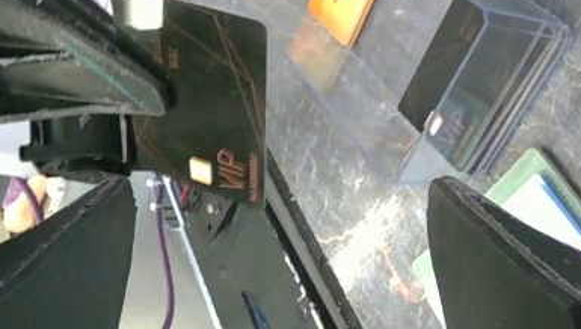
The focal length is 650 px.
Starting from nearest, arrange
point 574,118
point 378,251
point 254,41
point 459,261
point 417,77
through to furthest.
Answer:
point 459,261, point 254,41, point 574,118, point 417,77, point 378,251

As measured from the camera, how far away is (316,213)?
461mm

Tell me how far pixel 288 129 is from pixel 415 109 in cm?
13.3

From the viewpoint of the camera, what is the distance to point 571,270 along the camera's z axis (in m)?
0.09

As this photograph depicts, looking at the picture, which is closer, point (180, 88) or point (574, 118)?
point (180, 88)

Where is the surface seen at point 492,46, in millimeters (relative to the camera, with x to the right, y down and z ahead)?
(105, -61, 333)

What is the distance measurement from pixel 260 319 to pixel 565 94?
11.79 inches

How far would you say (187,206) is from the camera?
0.61 metres

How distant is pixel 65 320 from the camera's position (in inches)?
4.06

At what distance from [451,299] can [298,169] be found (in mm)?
352

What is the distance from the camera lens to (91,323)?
0.380 feet

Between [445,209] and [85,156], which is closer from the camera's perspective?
[445,209]

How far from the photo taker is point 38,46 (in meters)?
0.22

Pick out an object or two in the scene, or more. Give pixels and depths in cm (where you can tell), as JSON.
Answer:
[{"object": "clear box", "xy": [495, 52]}, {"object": "card holder", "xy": [556, 199], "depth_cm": 29.9}]

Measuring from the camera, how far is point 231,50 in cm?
21.3

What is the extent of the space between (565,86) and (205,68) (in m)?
0.18

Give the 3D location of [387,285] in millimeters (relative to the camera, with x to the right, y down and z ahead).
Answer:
(58, 73, 401)

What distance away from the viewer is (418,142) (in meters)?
0.38
